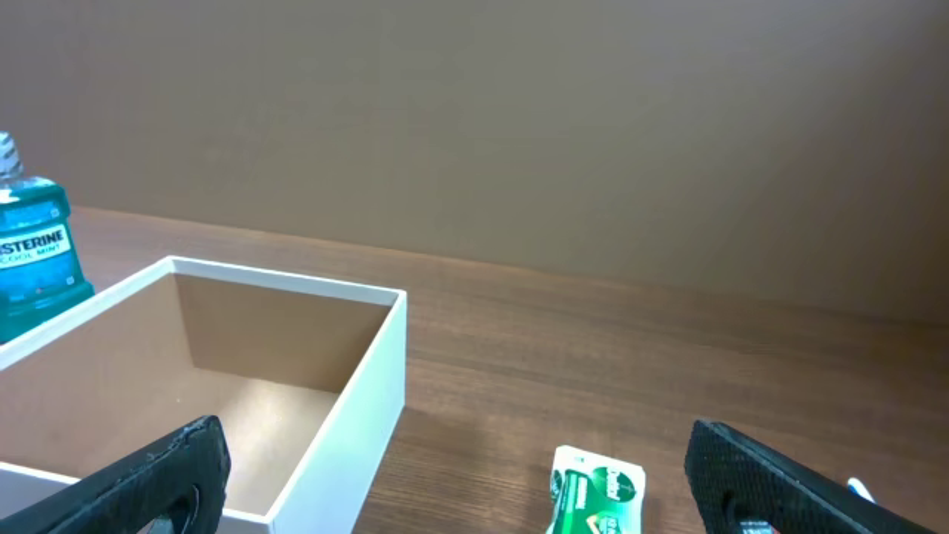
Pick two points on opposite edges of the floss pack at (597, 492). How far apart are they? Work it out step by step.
Physical size ≈ 5.4 cm
Edges: (551, 489), (644, 496)
Size in the image = √((644 - 551)² + (496 - 489)²) = 93 px
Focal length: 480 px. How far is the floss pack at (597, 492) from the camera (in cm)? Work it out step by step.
Distance from the camera = focal length × physical size / size in the image = 480 × 5.4 / 93 = 27.9 cm
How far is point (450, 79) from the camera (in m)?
0.55
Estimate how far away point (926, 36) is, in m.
0.46
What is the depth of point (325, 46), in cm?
56.0
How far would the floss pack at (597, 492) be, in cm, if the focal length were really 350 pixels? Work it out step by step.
Distance from the camera = focal length × physical size / size in the image = 350 × 5.4 / 93 = 20.3 cm
